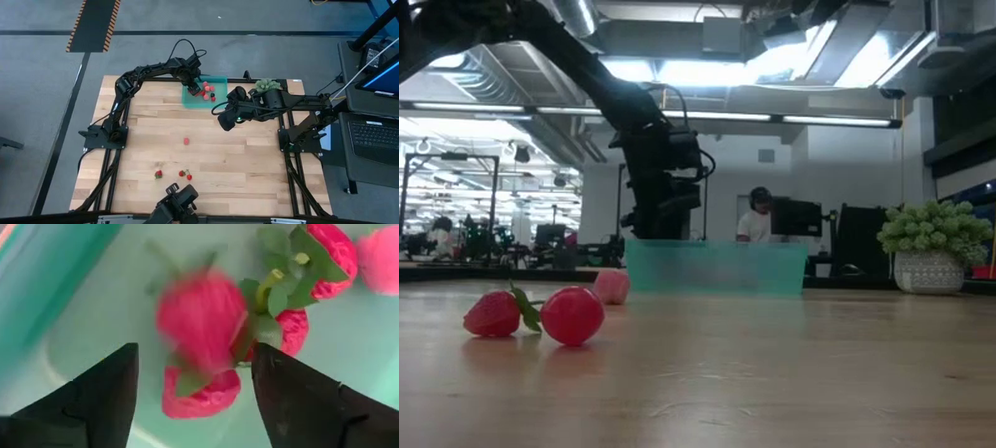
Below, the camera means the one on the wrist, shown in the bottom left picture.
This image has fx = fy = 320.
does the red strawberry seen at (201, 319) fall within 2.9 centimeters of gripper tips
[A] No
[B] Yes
B
